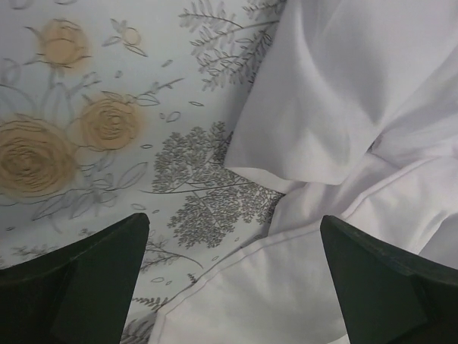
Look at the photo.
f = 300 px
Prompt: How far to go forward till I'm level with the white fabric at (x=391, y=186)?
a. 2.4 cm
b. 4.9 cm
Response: b

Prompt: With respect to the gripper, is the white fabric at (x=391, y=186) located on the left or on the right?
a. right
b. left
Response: a

